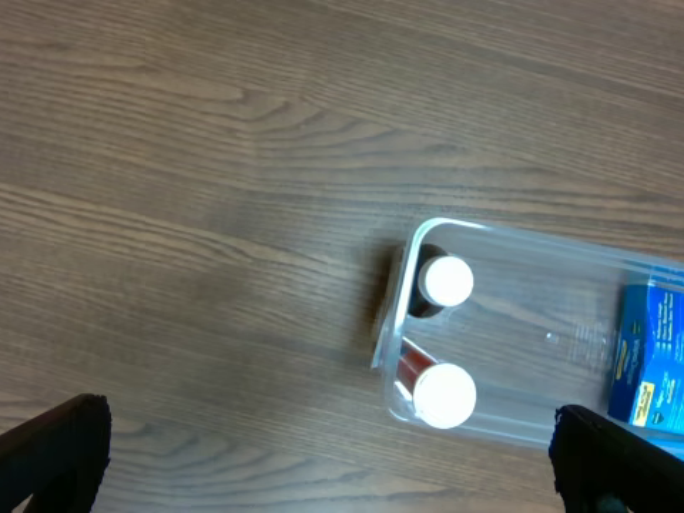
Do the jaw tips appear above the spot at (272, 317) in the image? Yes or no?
no

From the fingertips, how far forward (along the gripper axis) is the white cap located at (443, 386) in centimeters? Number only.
11.9

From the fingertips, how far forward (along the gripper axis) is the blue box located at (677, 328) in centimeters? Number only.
23.3

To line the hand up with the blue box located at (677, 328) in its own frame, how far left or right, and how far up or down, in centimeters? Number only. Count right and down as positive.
(27.7, 13.9)

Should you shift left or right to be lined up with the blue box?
right

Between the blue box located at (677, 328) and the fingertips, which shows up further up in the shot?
the blue box located at (677, 328)

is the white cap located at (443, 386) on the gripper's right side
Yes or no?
yes

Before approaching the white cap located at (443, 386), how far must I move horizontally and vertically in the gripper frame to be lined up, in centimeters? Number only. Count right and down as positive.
(6.1, 9.7)

